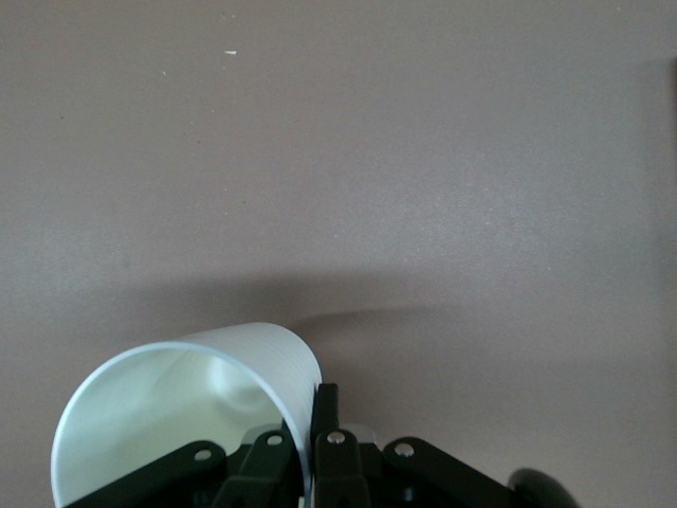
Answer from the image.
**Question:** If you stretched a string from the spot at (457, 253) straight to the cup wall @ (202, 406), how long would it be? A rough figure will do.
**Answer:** 14cm

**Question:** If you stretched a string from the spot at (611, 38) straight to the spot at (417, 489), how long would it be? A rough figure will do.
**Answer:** 23cm

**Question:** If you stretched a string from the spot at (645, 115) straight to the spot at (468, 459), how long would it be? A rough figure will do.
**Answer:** 20cm

